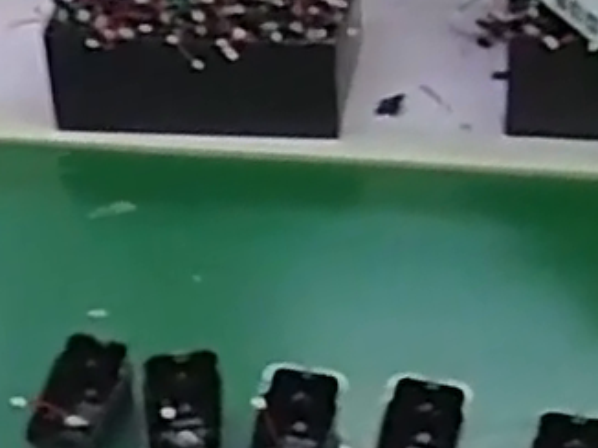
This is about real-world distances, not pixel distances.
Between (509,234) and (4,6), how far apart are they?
0.544 meters

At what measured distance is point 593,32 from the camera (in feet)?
2.824

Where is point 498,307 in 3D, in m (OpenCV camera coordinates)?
(0.183, 0.076, 1.120)

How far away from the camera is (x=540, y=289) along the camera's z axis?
107.2 cm

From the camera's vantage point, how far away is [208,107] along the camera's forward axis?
94.5 cm

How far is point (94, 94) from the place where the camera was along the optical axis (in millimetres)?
957

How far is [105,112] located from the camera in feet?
3.168

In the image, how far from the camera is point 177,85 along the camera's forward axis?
93.8cm

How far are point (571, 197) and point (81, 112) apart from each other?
1.306ft

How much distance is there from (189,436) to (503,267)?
48.3cm

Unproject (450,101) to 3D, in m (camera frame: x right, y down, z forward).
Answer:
(0.123, -0.099, 0.979)

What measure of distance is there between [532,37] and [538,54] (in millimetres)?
13

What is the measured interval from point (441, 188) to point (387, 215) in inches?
3.35

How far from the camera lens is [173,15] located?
913 mm

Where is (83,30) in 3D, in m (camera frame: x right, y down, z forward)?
(-0.168, -0.151, 0.937)

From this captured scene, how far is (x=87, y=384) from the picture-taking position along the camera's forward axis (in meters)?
0.705

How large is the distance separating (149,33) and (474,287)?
401 millimetres

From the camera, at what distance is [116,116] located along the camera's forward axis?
0.964m
